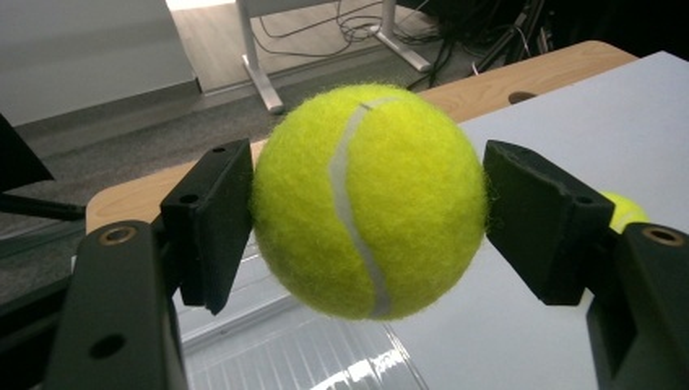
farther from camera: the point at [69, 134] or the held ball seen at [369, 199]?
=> The point at [69, 134]
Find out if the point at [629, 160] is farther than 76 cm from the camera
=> No
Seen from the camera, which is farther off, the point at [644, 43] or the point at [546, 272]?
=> The point at [644, 43]
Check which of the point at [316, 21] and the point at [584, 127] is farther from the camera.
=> The point at [316, 21]
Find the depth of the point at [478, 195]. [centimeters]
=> Roughly 9.6 cm
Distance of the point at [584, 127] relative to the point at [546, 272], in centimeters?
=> Roughly 42.1 cm
